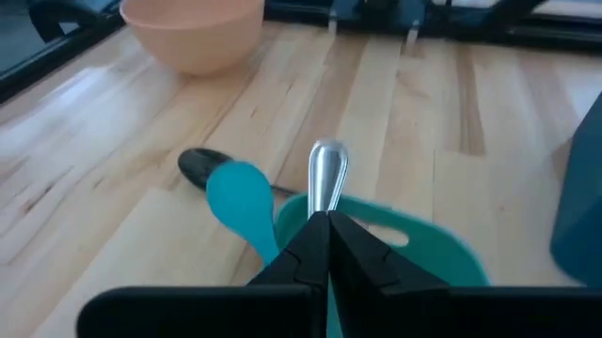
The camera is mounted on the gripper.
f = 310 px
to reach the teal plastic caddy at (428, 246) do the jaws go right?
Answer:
Yes.
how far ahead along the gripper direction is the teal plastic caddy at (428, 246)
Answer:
0.040 m.
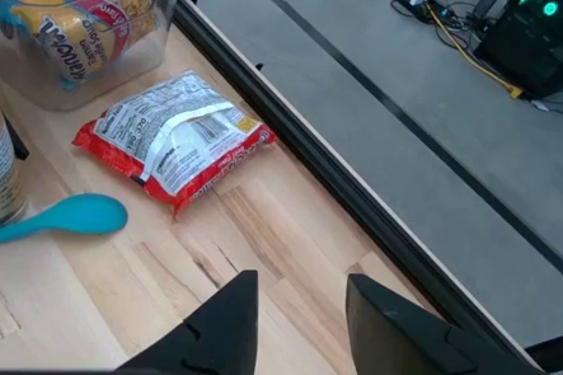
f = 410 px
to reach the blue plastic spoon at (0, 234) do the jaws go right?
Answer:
No.
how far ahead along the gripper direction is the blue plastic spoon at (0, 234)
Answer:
0.170 m.
